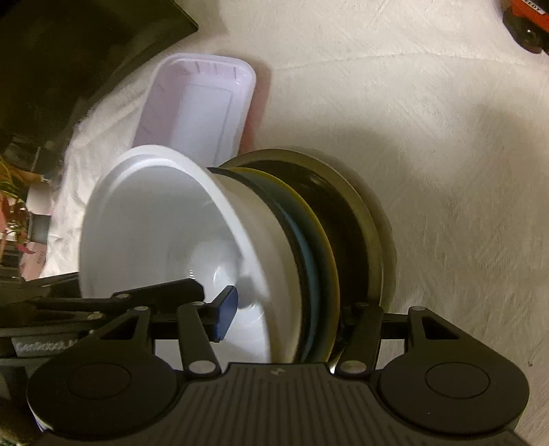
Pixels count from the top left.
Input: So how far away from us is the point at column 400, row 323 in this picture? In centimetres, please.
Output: approx. 8.2 centimetres
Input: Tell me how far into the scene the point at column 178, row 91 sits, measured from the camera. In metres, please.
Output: approx. 0.250 metres
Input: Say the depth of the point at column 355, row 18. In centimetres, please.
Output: approx. 18.5 centimetres
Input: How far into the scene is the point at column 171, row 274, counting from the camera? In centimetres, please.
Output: approx. 16.6 centimetres
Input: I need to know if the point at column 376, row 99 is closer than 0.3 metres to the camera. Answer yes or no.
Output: yes
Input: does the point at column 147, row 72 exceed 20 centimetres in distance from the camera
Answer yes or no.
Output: yes
